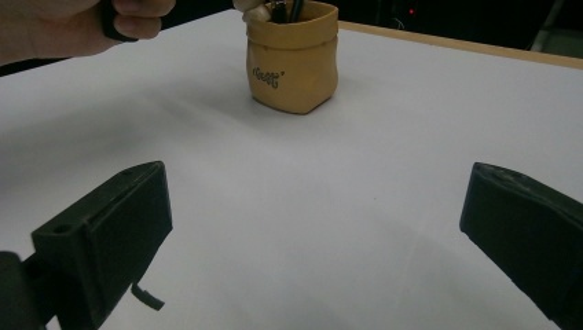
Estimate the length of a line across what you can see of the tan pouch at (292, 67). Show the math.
True size: about 7.1 cm
Edge pixels: (292, 24), (292, 112)
Size in the image = 112 - 24 = 88 px
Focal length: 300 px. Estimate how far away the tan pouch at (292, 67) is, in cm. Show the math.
Distance from the camera = focal length * true size / size in the image = 300 * 7.1 / 88 = 24.2 cm
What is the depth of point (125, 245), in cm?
6.8
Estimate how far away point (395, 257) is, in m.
0.151
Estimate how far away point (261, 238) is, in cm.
16.6
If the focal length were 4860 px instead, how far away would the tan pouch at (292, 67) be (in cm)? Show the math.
Distance from the camera = focal length * true size / size in the image = 4860 * 7.1 / 88 = 392.1 cm
